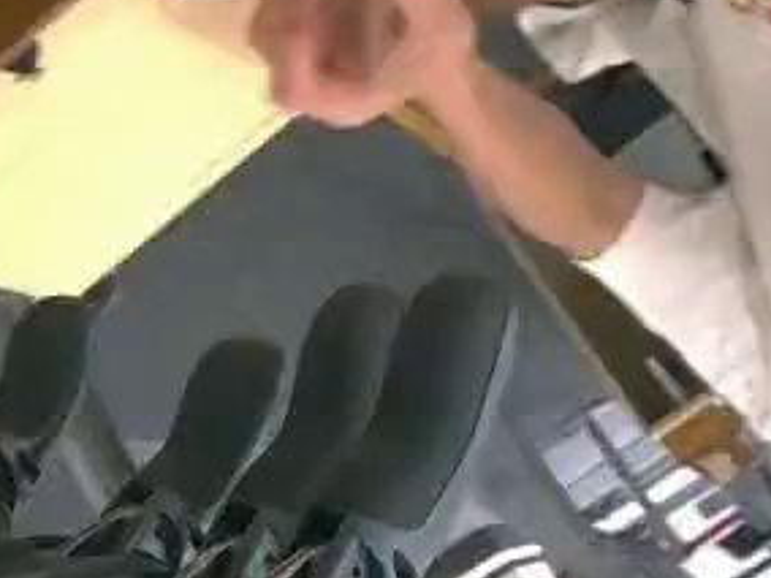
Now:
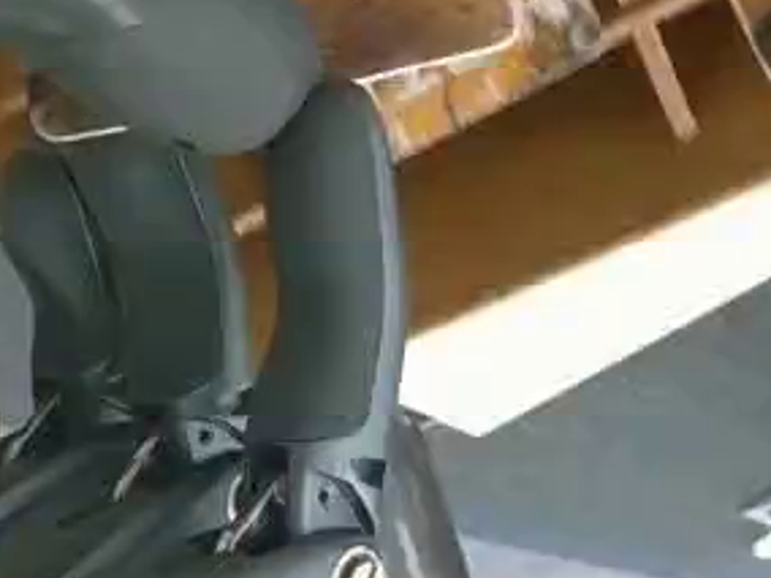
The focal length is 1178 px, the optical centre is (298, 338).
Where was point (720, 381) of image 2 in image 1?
[344, 257]
